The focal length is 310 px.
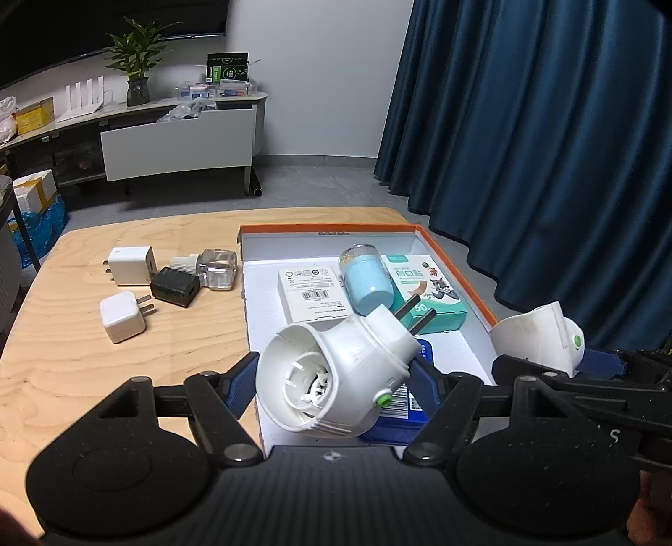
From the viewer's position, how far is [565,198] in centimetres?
64.6

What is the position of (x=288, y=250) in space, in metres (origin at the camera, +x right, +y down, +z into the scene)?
(-0.055, -0.042, 0.316)

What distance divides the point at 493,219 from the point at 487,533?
1.008 m

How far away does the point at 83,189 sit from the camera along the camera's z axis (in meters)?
0.924

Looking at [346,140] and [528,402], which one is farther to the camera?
[346,140]

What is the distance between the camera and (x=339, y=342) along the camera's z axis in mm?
121

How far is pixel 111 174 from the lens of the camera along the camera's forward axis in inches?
29.54

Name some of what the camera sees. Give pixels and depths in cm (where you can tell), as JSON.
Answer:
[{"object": "white heater", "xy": [336, 374]}, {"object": "table", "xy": [84, 370], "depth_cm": 18.1}]

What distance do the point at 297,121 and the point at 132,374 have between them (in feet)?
4.279

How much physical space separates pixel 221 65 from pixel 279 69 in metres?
0.246

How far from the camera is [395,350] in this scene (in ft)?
0.406

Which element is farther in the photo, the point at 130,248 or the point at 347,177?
the point at 347,177

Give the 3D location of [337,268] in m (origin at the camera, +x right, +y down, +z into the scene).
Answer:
(-0.005, -0.024, 0.325)

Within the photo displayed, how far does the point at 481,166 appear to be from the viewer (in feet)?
3.018

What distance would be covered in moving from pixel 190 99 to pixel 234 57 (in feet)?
0.866

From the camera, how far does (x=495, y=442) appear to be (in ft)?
0.193

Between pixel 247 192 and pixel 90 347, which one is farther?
pixel 247 192

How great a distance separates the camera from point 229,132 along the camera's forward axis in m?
0.842
